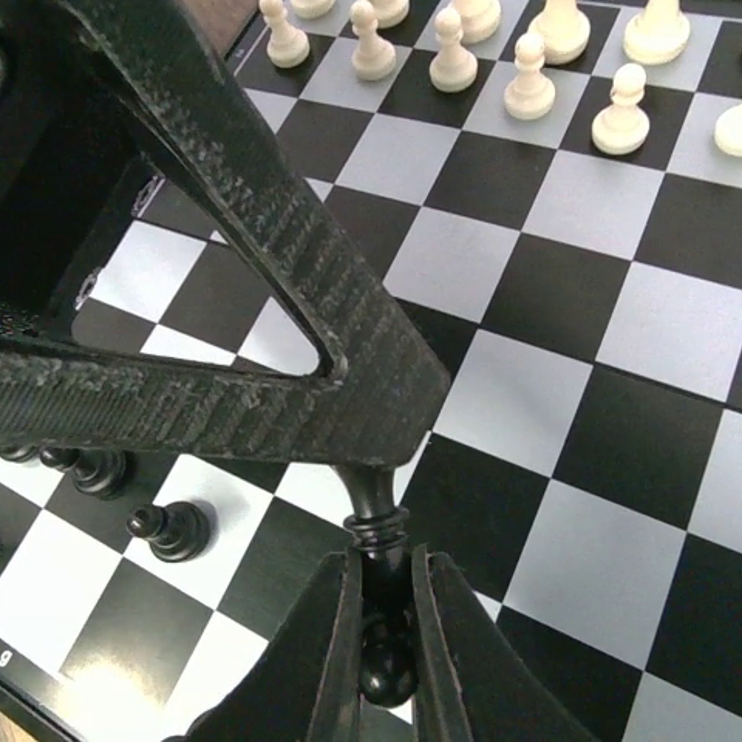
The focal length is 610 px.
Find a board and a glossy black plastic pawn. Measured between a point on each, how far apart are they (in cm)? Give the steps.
Board: pixel (642, 472), depth ≈ 14.2 cm
Glossy black plastic pawn: pixel (173, 529), depth ≈ 14.9 cm
Gap across the image ≈ 11.4 cm
Depth gap = 14.9 − 14.2 = 0.7 cm
Total distance = √(gap across the image² + depth gap²) = √(11.4² + 0.7²) = 11.4 cm
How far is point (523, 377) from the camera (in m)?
0.157
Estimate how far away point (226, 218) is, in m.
0.067
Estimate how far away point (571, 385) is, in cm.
15.4
